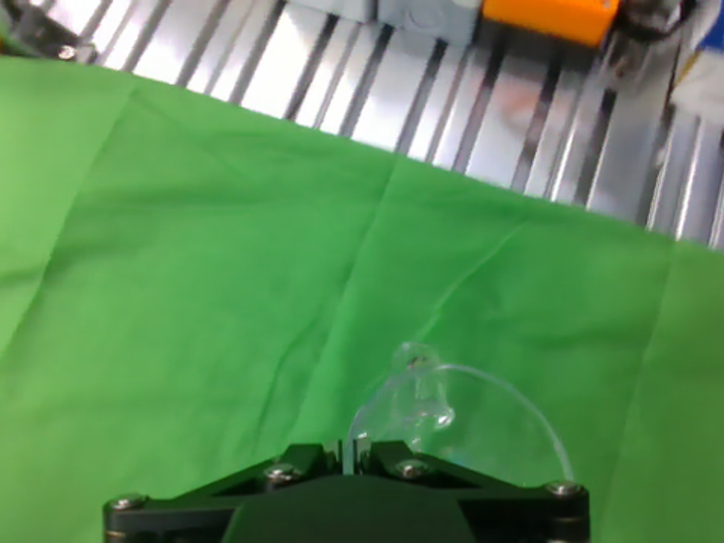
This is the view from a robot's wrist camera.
Prompt: From where this photo was taken, how far away is the spot at pixel x=113, y=309 in centimetres?
Response: 42cm.

Prompt: What distance separates the spot at pixel x=15, y=205 from the camera in centimetres?
Response: 44cm.

Prompt: How far is the spot at pixel x=352, y=276 from where the picture was taken in centimetres?
Response: 42cm.

